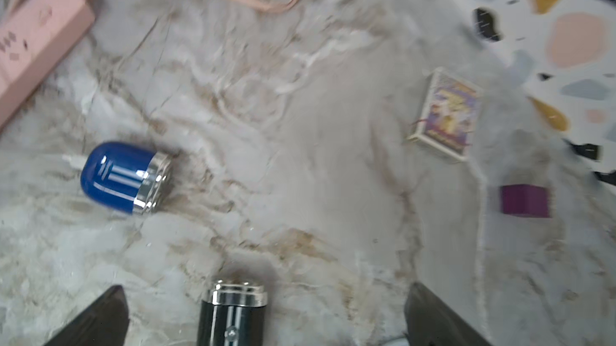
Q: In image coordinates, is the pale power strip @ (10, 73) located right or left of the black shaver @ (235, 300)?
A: left
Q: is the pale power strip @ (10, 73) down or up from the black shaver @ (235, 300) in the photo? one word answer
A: up
